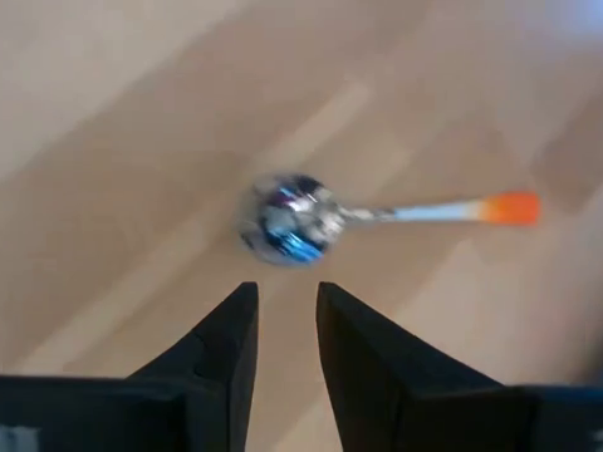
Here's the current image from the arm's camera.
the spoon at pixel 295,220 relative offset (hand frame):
0.7 centimeters to the right; 0.9 centimeters up; 4.1 centimeters forward.
